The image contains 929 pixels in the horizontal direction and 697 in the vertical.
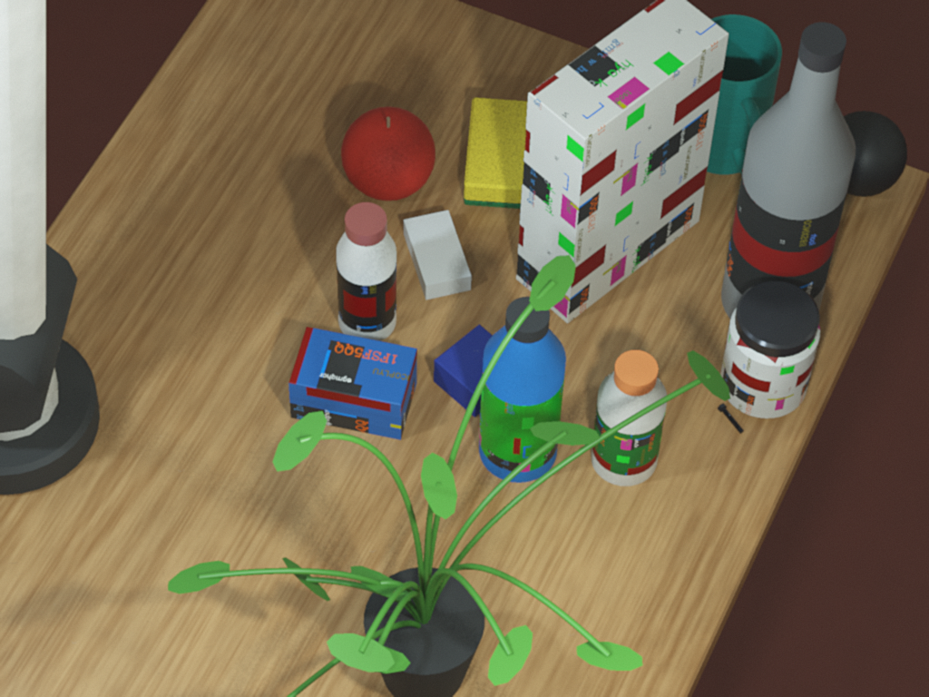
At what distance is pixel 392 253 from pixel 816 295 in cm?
32.0

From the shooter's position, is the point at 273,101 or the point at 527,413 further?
the point at 273,101

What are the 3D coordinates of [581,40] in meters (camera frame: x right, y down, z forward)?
(0.150, -0.393, 3.376)

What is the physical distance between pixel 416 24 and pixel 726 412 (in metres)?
0.443

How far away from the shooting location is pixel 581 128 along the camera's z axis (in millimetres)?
1821

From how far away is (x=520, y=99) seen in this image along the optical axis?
6.965ft

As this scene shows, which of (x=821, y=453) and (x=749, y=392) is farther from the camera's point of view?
(x=821, y=453)

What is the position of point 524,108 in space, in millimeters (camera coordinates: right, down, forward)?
(47, -189, 2083)

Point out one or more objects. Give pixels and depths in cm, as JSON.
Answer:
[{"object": "bottle", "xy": [366, 274], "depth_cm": 191.4}, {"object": "block", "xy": [436, 255], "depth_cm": 201.2}]

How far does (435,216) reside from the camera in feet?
6.669

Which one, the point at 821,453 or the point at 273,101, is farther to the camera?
the point at 821,453

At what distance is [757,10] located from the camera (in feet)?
11.191

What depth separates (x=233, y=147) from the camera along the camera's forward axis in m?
2.089

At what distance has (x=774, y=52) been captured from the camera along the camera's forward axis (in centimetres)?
202.7

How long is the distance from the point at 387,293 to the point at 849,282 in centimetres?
36.2

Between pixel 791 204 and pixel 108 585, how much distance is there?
55.1 centimetres

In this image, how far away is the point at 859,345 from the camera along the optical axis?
3122 mm

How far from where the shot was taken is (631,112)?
1.842 meters
